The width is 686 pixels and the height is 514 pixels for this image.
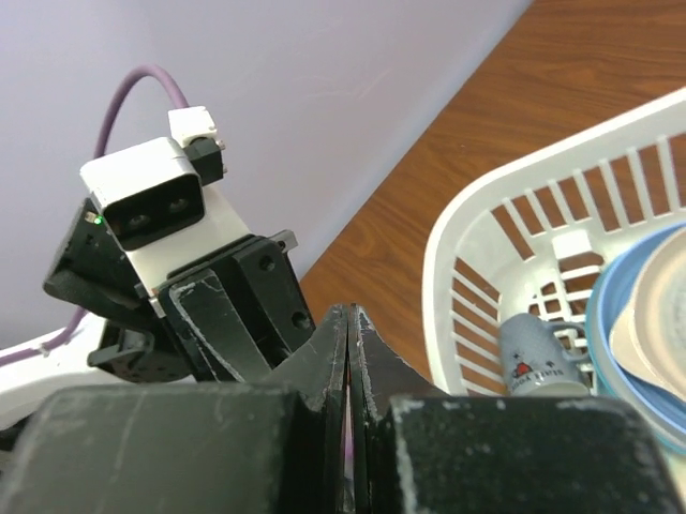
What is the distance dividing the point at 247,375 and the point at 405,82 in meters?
0.660

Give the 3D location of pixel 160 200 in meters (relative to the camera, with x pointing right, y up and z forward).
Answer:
(-0.080, 0.026, 0.176)

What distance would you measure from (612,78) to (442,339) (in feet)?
1.489

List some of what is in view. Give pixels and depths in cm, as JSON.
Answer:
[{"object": "small grey bottle", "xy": [533, 359], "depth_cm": 38.6}]

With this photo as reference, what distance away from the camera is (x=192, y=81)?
1.882ft

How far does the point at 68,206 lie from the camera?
0.573m

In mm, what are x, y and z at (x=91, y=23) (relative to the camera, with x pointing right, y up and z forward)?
(-309, 286, 495)

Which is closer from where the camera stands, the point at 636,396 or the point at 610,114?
the point at 636,396

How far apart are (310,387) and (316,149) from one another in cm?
66.6

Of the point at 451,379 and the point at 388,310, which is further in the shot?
the point at 388,310

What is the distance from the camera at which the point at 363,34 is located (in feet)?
2.136

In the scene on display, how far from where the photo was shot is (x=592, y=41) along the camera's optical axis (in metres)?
0.605

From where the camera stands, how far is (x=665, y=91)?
1.641 ft

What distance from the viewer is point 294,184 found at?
71.7 cm

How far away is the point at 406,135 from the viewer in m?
0.761

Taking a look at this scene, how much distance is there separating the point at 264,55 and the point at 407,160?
289 mm

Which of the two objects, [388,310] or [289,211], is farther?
[289,211]

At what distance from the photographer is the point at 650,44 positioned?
0.542m
